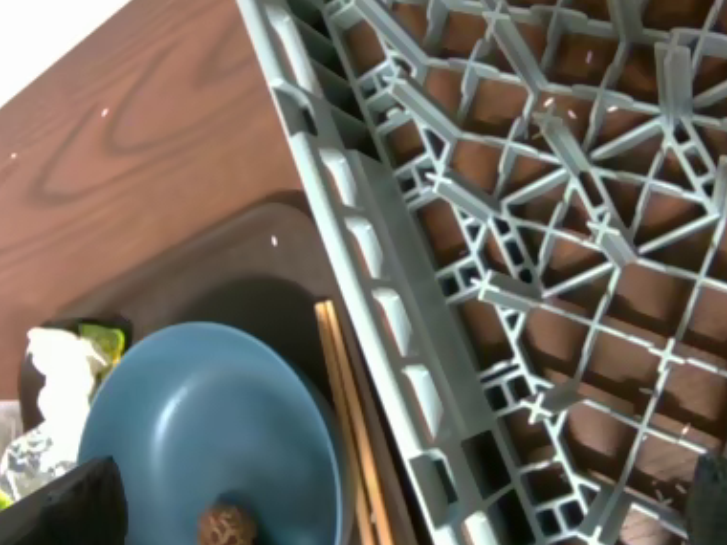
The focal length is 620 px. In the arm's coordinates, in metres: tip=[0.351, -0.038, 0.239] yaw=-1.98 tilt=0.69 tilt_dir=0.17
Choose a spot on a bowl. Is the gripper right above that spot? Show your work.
Bowl: at (213, 427)
Where the gripper would land: (611, 410)
Error right in the image ≈ -0.257 m
Error up in the image ≈ -0.020 m
Image right, in the arm's axes = (cos(yaw), sin(yaw)) = (cos(-1.98), sin(-1.98)) = (-0.398, -0.917)
Image up, in the arm's axes = (-sin(yaw), cos(yaw)) = (0.917, -0.398)
Move = error right × image right + error up × image up = -0.257 × (-0.398, -0.917) + (-0.020) × (0.917, -0.398) = (0.084, 0.244) m
Goal = tip + move = (0.351, -0.038) + (0.084, 0.244) = (0.435, 0.206) m
Distance to move = √(0.084² + 0.244²) = 0.258 m
Lined up (within 0.02 m)? 0.258 ≥ 0.02, so no
